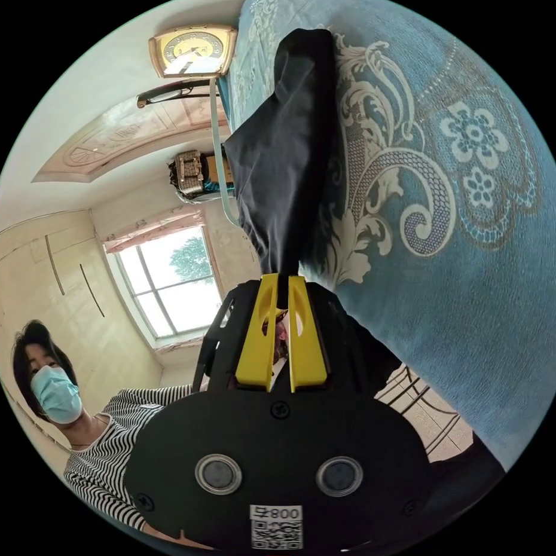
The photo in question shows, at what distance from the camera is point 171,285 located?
270.8 cm

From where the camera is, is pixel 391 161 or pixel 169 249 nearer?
pixel 391 161

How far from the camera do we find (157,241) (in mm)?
2310

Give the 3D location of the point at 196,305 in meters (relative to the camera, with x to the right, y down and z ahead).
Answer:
(-1.569, 0.514, 2.982)

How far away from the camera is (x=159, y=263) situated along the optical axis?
2482 mm

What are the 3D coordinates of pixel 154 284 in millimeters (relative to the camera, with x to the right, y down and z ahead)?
(-2277, 102, 2610)

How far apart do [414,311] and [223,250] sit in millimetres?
2661

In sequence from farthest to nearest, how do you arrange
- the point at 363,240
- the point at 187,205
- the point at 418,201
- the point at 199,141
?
the point at 187,205
the point at 199,141
the point at 363,240
the point at 418,201

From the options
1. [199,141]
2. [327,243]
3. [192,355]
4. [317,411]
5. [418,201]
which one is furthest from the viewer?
[192,355]

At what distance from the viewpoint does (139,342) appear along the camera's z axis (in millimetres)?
2536

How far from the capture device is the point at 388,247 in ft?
0.303

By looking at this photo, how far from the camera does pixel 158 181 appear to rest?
1792 mm

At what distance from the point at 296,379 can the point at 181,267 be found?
10.048 feet

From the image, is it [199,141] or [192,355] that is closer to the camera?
[199,141]

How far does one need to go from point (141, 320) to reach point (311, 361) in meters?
3.939

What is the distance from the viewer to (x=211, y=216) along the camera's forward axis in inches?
88.70

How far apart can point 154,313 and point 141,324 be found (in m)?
0.370

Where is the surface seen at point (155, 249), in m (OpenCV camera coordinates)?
(-2.042, -0.496, 2.355)

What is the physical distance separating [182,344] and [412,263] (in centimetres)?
368.4

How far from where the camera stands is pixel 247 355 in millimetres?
67

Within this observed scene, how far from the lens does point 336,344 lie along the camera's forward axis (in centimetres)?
7.1

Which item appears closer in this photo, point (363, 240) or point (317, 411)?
point (317, 411)

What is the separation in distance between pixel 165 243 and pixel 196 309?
4.570 feet
